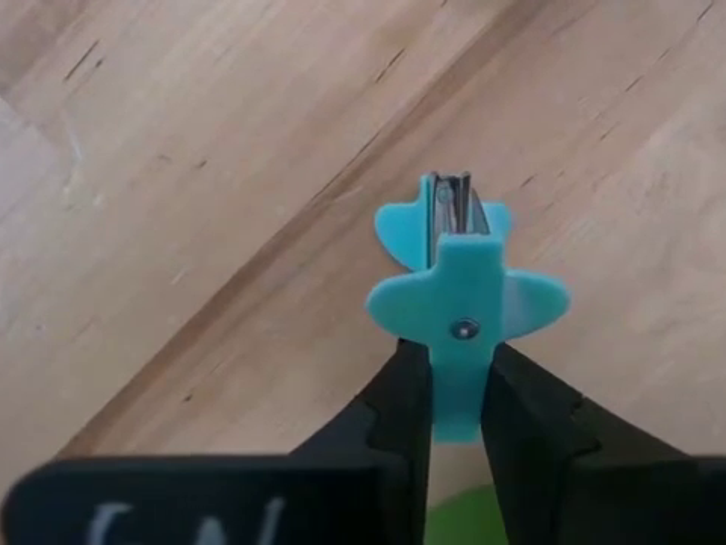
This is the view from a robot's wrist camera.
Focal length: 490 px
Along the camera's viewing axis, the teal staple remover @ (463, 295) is 3.2 in out.
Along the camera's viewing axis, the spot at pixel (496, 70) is 4.4 in out.
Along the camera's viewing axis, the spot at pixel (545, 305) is 3.3 in out.
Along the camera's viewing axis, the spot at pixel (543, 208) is 4.5 in out.
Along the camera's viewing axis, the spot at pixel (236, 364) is 4.7 in out.
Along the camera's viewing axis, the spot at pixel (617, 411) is 4.6 in out.
